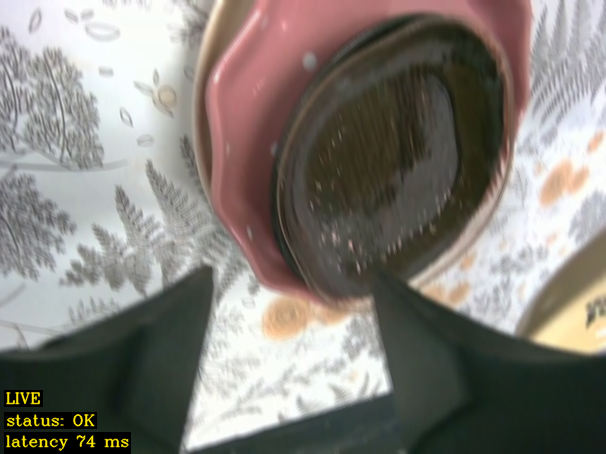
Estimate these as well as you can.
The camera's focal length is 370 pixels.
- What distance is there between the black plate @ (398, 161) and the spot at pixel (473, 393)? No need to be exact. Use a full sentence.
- The real-world distance between the black plate @ (398, 161) and the spot at pixel (473, 393) is approximately 14 cm.
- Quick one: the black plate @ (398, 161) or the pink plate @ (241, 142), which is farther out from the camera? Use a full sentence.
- Of the pink plate @ (241, 142) and the black plate @ (398, 161), the one sitting further away is the black plate.
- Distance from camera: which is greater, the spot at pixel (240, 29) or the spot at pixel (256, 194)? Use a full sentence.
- Of the spot at pixel (240, 29) and the spot at pixel (256, 194), the one sitting further away is the spot at pixel (256, 194).
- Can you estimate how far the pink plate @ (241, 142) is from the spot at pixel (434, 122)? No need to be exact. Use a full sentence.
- Taking depth into account, the spot at pixel (434, 122) and the pink plate @ (241, 142) are 10 cm apart.
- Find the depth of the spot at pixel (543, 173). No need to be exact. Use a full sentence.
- The distance from the camera to the spot at pixel (543, 173) comes out to 33 cm.
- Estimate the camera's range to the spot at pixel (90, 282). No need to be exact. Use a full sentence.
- The image puts the spot at pixel (90, 282) at a depth of 18 cm.
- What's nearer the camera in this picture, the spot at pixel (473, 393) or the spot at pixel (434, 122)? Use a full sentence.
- Between the spot at pixel (473, 393) and the spot at pixel (434, 122), the one closer to the camera is the spot at pixel (473, 393).
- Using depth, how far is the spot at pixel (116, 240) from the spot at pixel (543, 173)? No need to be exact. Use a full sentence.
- The estimated distance from the spot at pixel (543, 173) to the spot at pixel (116, 240) is 35 cm.
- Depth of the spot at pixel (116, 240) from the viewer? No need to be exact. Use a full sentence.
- The spot at pixel (116, 240) lies at roughly 18 cm from the camera.
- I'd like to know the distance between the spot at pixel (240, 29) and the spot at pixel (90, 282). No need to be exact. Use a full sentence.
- Measured in 3D, the distance from the spot at pixel (240, 29) to the spot at pixel (90, 282) is 13 cm.
